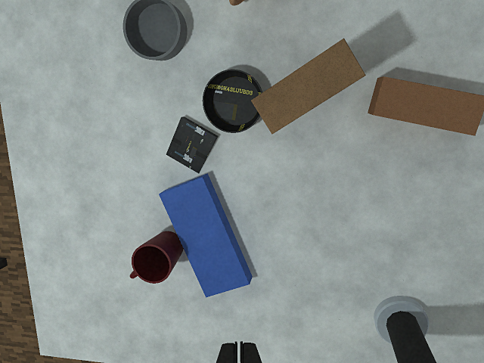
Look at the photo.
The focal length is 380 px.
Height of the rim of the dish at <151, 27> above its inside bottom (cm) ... 3
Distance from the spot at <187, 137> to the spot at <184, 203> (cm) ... 12
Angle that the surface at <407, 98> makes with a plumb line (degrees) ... 90
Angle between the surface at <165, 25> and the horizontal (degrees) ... 0
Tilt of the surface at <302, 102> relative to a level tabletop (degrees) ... 0
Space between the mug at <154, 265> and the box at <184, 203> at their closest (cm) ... 1
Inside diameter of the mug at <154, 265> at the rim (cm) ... 7
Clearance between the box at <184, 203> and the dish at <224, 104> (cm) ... 9
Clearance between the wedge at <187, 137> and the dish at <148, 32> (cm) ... 10
